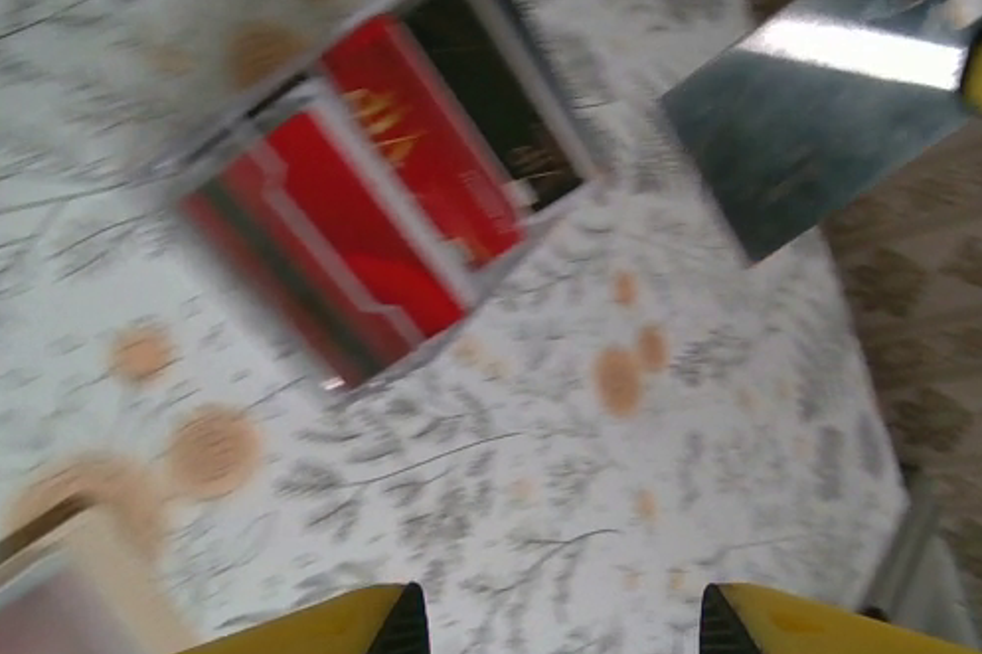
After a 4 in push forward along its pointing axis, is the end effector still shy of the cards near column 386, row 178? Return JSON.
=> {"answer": true}
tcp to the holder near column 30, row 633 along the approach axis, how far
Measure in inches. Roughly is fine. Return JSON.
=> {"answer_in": 3}
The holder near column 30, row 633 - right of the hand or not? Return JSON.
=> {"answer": false}
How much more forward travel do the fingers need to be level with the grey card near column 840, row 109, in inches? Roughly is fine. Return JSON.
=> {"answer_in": 5}
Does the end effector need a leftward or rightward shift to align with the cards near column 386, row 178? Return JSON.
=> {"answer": "left"}
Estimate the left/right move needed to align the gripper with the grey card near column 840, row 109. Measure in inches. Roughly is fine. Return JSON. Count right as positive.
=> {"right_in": 3}
